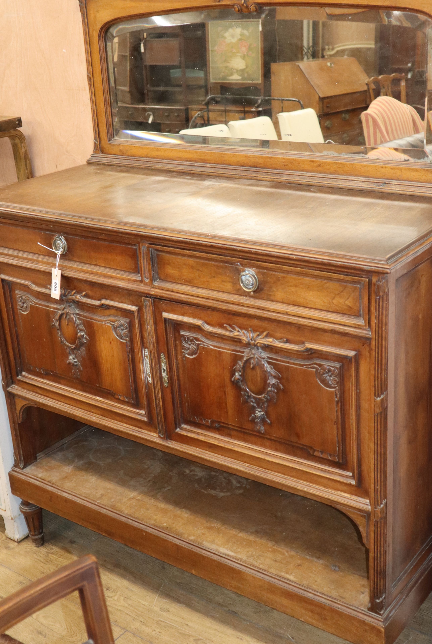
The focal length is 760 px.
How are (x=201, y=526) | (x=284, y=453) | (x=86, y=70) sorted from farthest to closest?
(x=86, y=70)
(x=201, y=526)
(x=284, y=453)

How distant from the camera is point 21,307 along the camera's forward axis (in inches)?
83.4

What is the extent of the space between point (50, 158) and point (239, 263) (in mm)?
1326

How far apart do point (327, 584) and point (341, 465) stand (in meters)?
0.35

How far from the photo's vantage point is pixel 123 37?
87.7 inches

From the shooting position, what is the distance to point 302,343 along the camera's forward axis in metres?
1.59

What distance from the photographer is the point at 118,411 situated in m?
2.01

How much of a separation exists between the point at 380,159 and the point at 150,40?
79 cm

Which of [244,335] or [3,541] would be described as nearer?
[244,335]

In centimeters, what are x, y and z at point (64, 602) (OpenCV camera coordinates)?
(-43, 80, 219)

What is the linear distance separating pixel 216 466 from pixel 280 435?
223 mm

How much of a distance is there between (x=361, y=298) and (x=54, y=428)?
1333 mm

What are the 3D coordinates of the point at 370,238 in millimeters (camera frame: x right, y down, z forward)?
(306, -164, 1501)

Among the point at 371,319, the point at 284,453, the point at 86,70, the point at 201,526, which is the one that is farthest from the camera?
the point at 86,70

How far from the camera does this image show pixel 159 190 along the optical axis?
1993mm

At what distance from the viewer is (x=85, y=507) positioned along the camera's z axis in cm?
219

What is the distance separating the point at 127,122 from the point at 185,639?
4.88ft

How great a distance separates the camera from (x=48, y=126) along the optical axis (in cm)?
264

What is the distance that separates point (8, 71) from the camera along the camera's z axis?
2.69 m

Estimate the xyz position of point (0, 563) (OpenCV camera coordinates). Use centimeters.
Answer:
(-66, 74, 235)

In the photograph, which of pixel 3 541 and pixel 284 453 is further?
pixel 3 541

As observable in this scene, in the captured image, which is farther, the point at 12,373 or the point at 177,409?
the point at 12,373

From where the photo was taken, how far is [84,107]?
2519 mm
